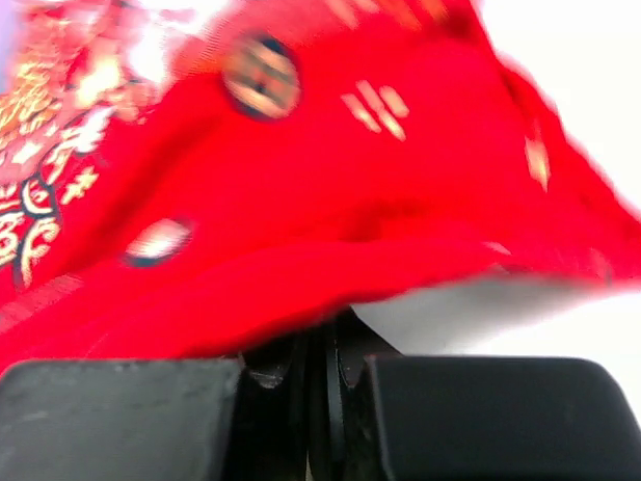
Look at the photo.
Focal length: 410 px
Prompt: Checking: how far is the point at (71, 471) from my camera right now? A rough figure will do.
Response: about 3 cm

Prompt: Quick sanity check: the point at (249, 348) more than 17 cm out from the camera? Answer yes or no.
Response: no

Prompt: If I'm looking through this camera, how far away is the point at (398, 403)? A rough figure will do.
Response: about 3 cm

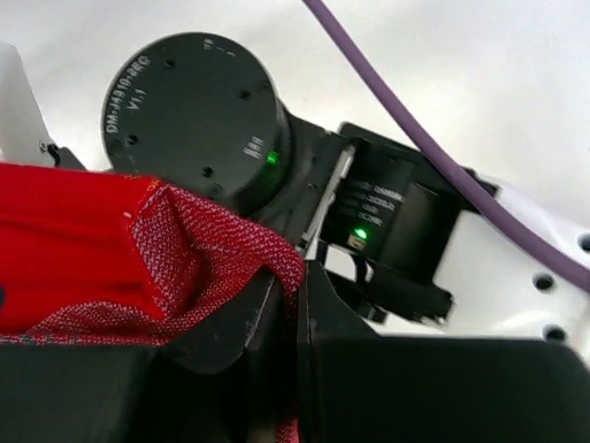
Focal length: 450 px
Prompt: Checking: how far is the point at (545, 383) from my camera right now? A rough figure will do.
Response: about 3 cm

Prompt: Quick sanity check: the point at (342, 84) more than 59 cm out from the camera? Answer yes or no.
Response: no

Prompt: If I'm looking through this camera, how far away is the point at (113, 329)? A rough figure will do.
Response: about 12 cm

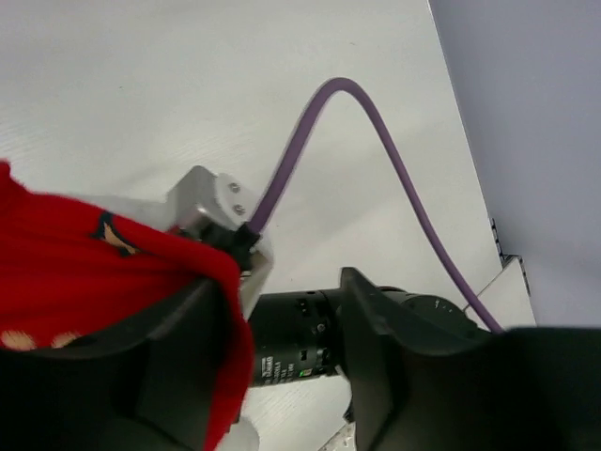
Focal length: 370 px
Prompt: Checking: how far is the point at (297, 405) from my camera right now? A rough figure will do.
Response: about 45 cm

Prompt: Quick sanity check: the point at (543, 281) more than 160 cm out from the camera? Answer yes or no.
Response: no

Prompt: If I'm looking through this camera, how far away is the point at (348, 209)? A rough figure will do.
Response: about 48 cm

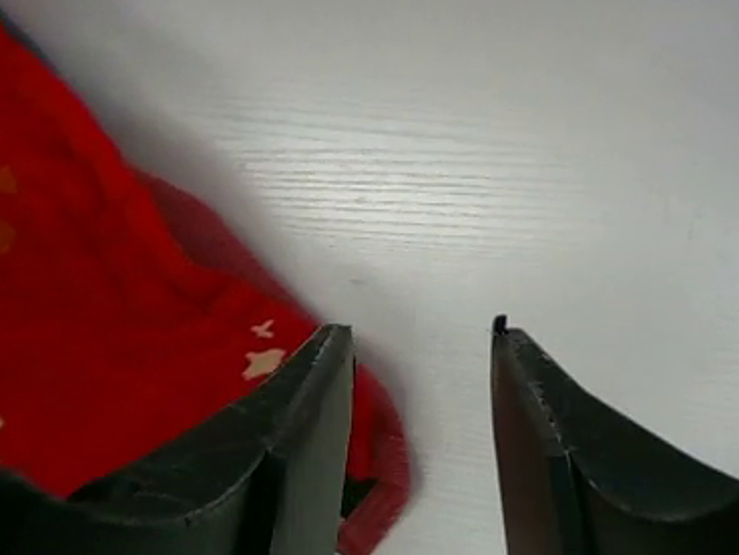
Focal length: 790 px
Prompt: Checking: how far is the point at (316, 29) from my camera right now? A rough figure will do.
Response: about 38 cm

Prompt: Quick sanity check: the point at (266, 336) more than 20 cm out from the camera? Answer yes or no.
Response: yes

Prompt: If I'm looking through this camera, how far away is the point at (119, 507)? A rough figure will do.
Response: about 7 cm

